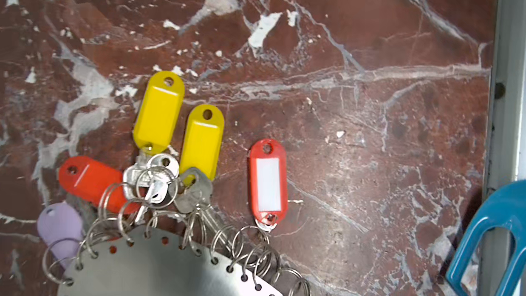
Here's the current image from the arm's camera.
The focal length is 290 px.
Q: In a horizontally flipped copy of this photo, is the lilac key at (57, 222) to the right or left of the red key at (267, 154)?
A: Right
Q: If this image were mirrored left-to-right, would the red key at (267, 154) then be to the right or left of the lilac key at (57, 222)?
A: Left
